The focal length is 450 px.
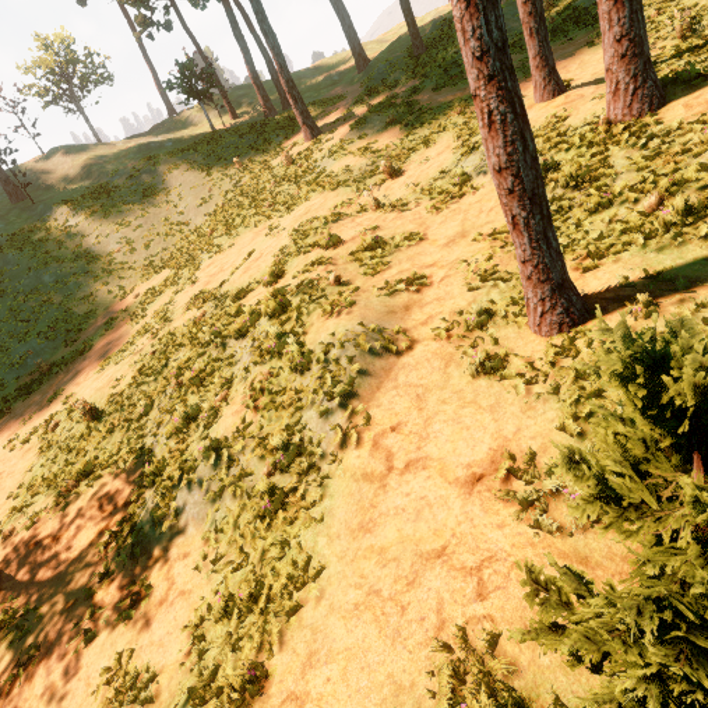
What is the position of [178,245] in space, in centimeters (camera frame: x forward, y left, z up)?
(2539, 1052, 653)

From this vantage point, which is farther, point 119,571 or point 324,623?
point 119,571

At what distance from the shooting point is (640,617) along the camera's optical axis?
210 cm

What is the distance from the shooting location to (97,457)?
12121 millimetres

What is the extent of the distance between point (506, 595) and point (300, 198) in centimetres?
1741

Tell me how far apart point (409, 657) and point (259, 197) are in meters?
21.5

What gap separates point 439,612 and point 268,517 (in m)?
3.22

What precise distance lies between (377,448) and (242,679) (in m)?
3.28

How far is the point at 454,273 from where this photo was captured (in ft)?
32.3

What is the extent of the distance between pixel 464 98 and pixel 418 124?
7.08ft

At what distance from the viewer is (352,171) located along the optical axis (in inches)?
713

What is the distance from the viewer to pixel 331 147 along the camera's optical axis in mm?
21323

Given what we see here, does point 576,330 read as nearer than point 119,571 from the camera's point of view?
Yes

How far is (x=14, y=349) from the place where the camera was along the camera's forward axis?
22360 millimetres

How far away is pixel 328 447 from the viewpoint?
7.57 meters

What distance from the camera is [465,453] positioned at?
6.31 meters

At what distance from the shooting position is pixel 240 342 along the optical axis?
11.7 meters

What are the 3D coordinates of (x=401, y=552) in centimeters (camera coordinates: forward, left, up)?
(569, -54, -237)

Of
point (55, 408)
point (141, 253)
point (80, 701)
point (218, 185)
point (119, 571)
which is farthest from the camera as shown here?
point (218, 185)

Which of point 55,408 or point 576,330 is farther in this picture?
point 55,408

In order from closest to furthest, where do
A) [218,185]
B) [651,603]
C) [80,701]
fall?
[651,603]
[80,701]
[218,185]

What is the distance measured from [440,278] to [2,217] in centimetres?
3823

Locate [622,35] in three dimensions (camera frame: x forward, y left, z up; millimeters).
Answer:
(9288, -5596, 6710)
